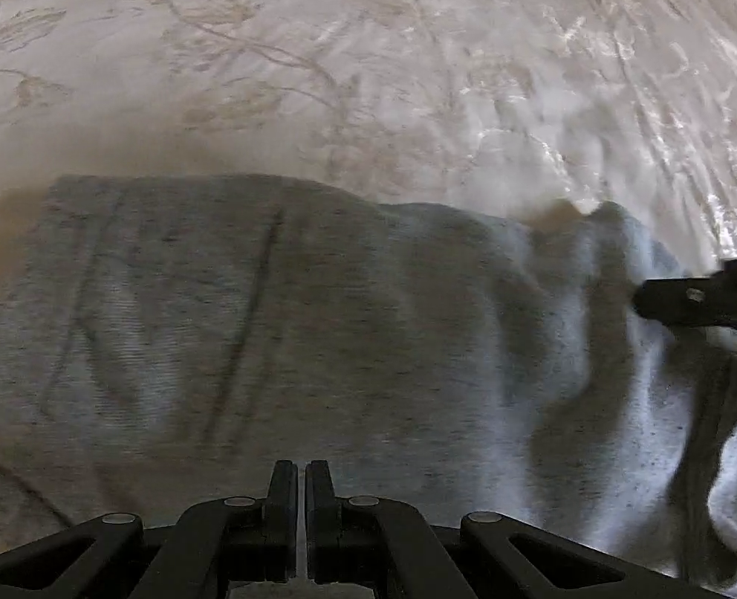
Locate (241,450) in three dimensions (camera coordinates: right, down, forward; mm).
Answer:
(-42, 50, 175)

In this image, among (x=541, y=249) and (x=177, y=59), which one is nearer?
(x=541, y=249)

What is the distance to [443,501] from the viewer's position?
177mm

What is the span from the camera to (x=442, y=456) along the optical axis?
0.596 ft

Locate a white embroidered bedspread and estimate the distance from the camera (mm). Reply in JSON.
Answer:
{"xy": [305, 39], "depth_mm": 327}

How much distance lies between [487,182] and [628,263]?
0.086 metres

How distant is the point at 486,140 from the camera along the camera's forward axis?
30.8 cm

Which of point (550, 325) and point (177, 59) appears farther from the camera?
point (177, 59)

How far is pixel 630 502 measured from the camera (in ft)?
0.652

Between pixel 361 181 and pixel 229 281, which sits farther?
pixel 361 181

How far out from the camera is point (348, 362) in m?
0.192

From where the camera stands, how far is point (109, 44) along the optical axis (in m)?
0.300

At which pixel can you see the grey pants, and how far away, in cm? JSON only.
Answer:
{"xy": [275, 328], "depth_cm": 19.7}

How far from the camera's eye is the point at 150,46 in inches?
11.97

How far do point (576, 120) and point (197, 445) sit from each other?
12.06 inches

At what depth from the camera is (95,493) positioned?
0.156 metres

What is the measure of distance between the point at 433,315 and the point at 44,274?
0.153 m

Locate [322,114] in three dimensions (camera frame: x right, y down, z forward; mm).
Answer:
(-23, -102, 293)

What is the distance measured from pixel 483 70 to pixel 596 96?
89 mm
